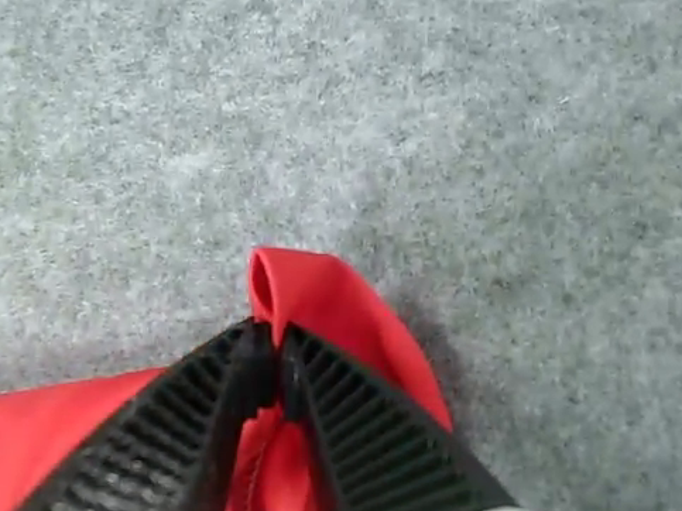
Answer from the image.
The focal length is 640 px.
From where the camera sits, does the red shirt @ (342,316) lie nearer than the spot at pixel (343,500)? Write 1 for yes and 0 for no. 0
What is the true 3D distance from the spot at pixel (194,150) to the red shirt @ (342,316)? Just about 0.07 m.
From where this photo was taken, how far away is the spot at pixel (295,356)? Close to 0.12 m.
Kindly provide the distance between the spot at pixel (369,170) and the spot at pixel (343,500). ~0.09 m
Judging from the image, how far is the spot at pixel (490,41) from the spot at pixel (576,263)? Around 0.06 m.
